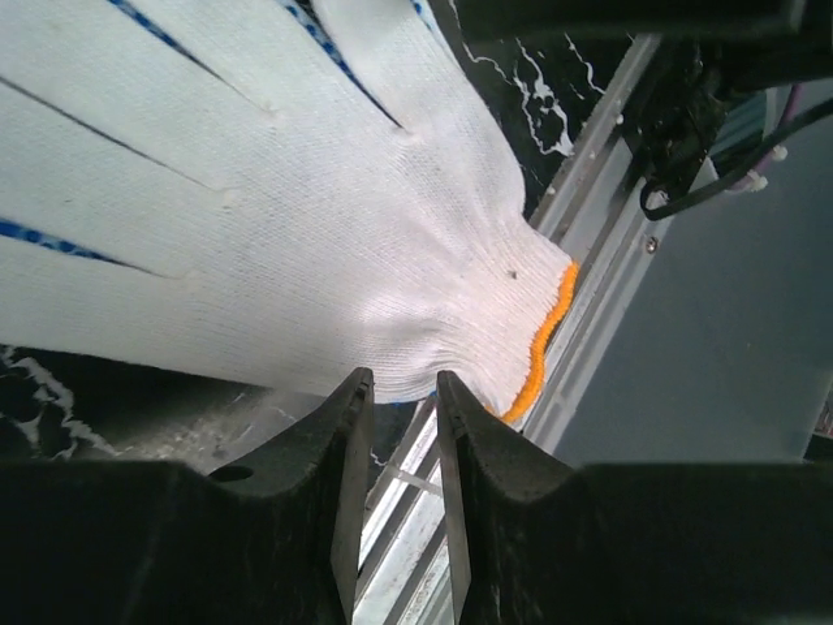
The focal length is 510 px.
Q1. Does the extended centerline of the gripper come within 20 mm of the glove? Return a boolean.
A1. False

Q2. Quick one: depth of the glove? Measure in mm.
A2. About 154 mm.

